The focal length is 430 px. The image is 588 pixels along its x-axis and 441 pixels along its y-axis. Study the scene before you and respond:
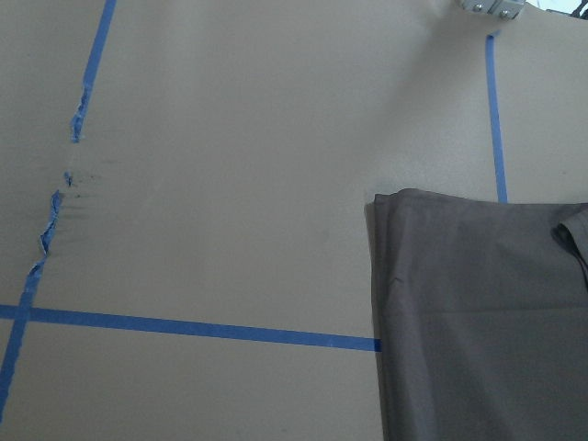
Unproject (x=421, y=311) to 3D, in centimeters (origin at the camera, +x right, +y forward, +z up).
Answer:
(10.7, 36.2, -7.5)

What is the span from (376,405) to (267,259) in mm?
144

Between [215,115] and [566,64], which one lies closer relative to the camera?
[215,115]

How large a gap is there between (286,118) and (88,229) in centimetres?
19.9

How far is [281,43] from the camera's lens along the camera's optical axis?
433 millimetres

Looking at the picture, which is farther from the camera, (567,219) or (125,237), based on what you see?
(567,219)

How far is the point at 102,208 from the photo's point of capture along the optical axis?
0.351 m

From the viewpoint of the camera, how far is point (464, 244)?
391mm

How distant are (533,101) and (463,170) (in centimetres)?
13.1

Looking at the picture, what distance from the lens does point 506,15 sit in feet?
1.612

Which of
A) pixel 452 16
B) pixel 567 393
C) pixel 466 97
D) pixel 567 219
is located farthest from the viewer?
pixel 452 16

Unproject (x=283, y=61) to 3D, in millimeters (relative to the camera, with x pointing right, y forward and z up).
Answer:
(-11, 426, 162)

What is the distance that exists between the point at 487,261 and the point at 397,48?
0.788ft

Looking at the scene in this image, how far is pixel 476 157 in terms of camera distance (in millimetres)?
427

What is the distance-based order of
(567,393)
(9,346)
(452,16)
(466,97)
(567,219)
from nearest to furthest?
1. (9,346)
2. (567,393)
3. (567,219)
4. (466,97)
5. (452,16)

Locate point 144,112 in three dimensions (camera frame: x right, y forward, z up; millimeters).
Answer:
(-135, 384, 99)

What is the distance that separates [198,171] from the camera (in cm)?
37.5

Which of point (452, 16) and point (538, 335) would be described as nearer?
point (538, 335)

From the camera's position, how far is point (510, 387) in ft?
1.166

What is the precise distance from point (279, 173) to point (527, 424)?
0.295 m

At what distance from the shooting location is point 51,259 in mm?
332

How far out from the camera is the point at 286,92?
1.363 ft

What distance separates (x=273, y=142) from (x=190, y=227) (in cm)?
11.0
